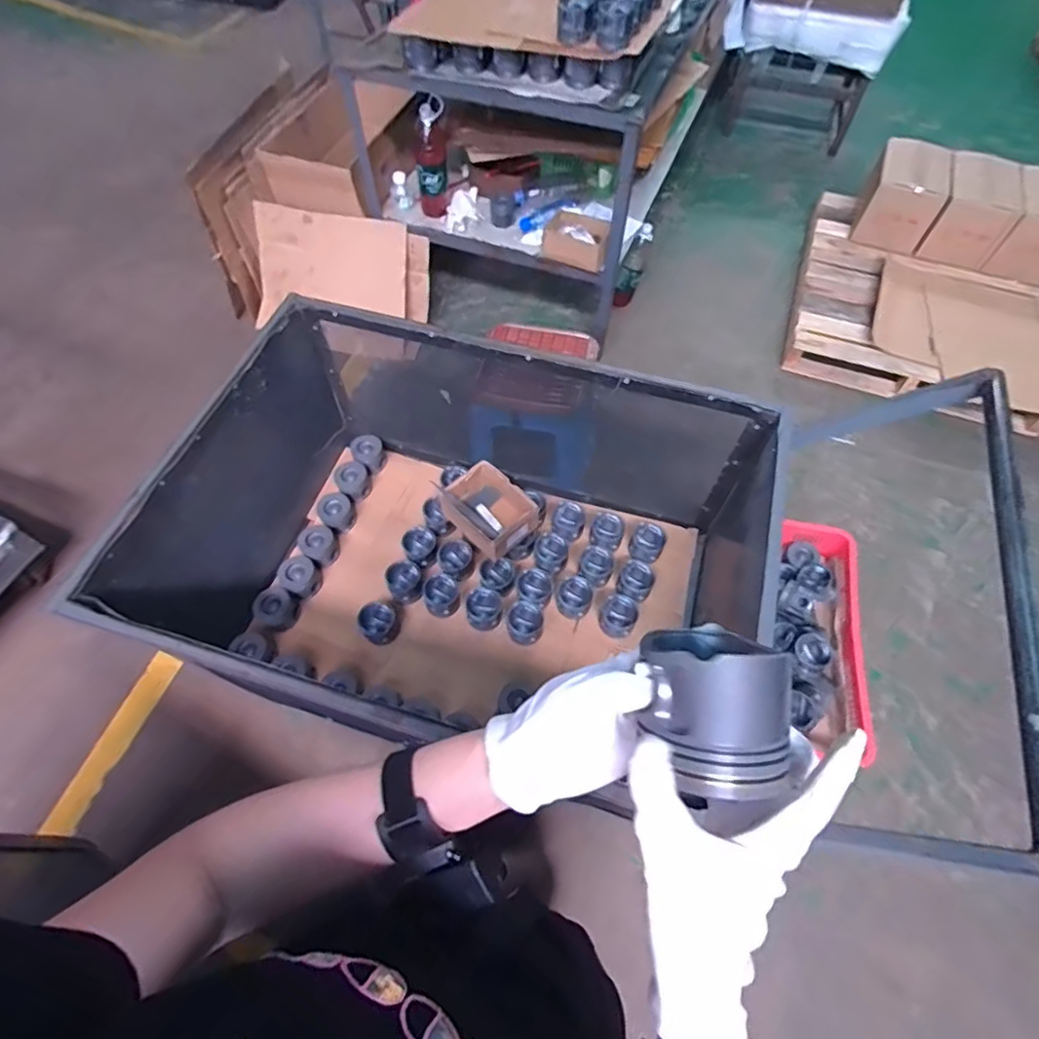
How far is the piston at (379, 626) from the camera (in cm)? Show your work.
Opposite edges: (357, 623), (401, 623)
Real size ≈ 10.7 cm
Apparent size = 401 - 357 = 44 px
Focal length ≈ 560 px
Depth = focal length · real size / apparent size = 560 · 10.7 / 44 = 136.2 cm
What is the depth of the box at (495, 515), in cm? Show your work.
Opposite edges: (457, 478), (521, 542)
Real size ≈ 23.1 cm
Apparent size = √((521 - 457)² + (542 - 478)²) = 91 px
Depth = focal length · real size / apparent size = 560 · 23.1 / 91 = 142.2 cm
